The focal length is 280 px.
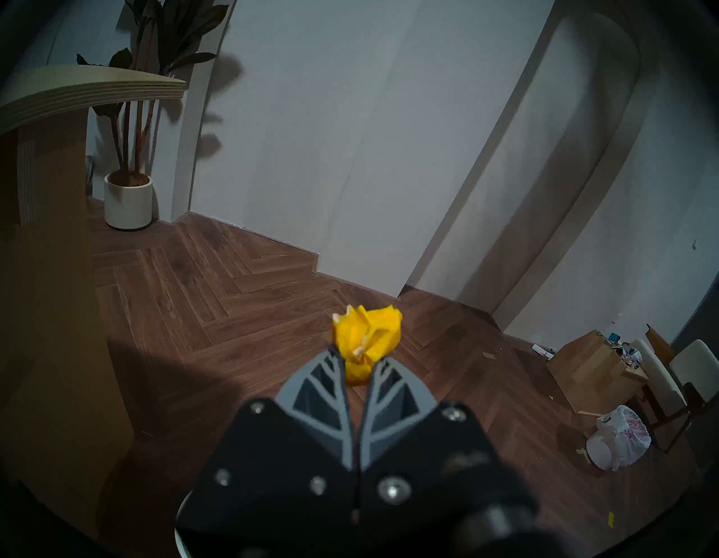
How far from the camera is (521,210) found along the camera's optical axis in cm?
151.1

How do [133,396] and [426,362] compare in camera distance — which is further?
[426,362]

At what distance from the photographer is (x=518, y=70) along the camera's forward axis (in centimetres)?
97.8

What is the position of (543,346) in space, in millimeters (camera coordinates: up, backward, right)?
(-481, -1824, 1347)

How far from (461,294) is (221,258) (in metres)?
1.47

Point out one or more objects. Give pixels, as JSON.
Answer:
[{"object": "yellow crumpled scrap", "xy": [367, 335]}]

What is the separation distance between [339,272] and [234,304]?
60.4 cm

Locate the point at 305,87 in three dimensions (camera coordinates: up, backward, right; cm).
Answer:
(89.2, -118.1, -23.2)

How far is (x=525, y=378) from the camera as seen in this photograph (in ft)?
4.60

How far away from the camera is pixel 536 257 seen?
1.67m

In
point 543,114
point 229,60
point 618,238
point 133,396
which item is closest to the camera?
point 133,396

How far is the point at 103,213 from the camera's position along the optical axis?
3.746 feet

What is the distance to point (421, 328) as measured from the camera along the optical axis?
141.9 centimetres

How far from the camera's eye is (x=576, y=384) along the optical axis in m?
1.37

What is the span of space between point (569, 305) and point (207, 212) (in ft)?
7.59

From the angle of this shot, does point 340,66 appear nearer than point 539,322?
Yes

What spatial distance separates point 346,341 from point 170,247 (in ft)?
4.43

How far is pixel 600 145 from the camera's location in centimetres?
129.4
